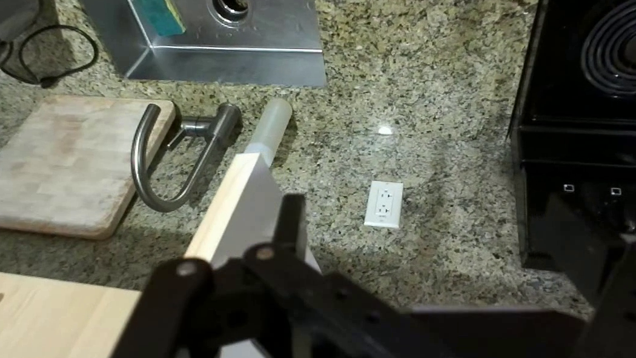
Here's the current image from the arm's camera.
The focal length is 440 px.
Now find how far the black stove @ column 621, row 137 is from the door @ column 251, row 211. [centimetres]
=> 83.0 cm
Need the closer of the black stove @ column 621, row 137 and the sink @ column 275, row 65 to the camera.
=> The black stove
how far is the faucet @ column 223, row 124 from the cutting board @ column 64, row 162 in real life
[centimetres]
=> 39.4 cm
At what distance from the camera does point column 273, row 46 appear? [centimetres]
=> 112.2 cm
Can you measure the sink @ column 275, row 65 to point column 128, row 22? [centimetres]
=> 40.5 cm
